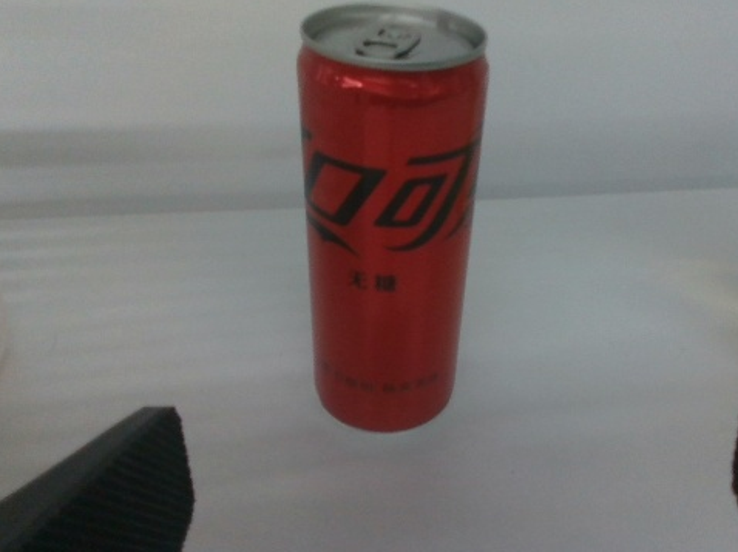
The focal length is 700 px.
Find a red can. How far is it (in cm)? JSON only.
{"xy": [392, 63], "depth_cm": 18.1}
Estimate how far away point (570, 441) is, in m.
0.27
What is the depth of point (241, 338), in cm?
31.0
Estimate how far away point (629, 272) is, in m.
0.37
